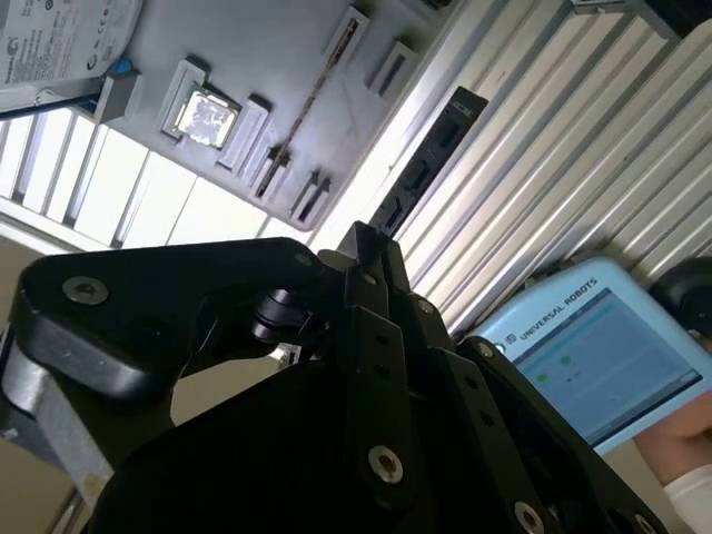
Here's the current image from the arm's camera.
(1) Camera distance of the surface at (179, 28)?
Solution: 28.5 cm
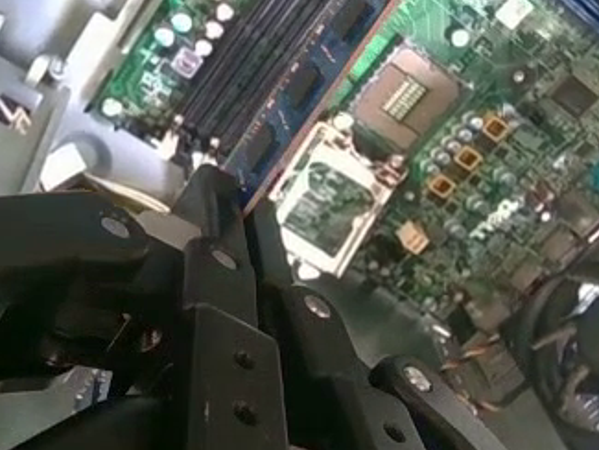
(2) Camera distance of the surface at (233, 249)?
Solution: 12.8 cm
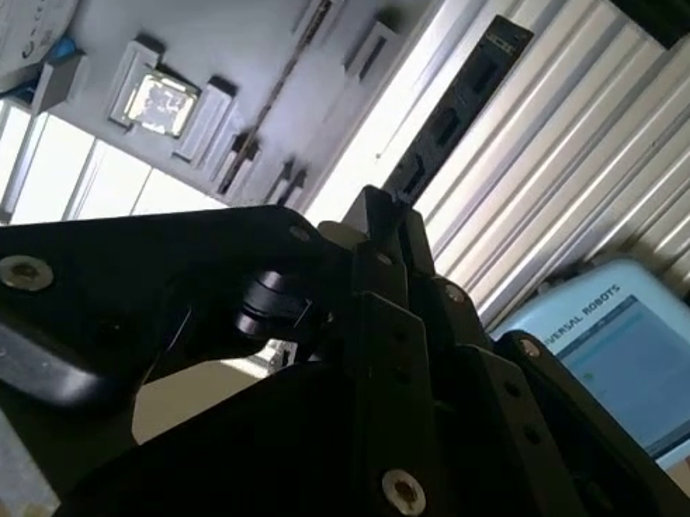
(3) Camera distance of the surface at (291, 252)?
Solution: 10.3 cm
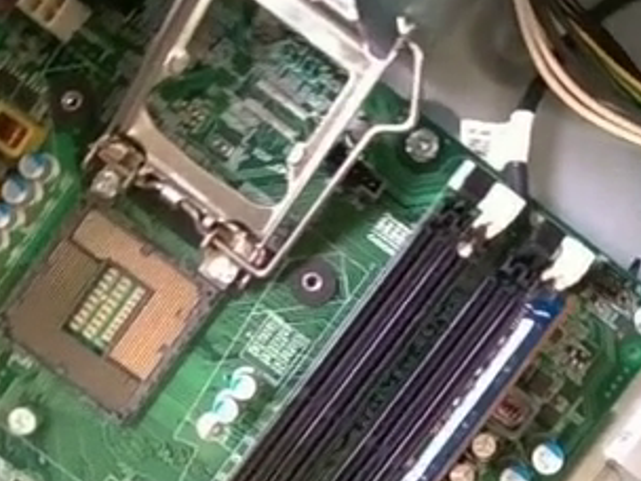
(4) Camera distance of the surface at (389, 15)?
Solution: 18.6 cm
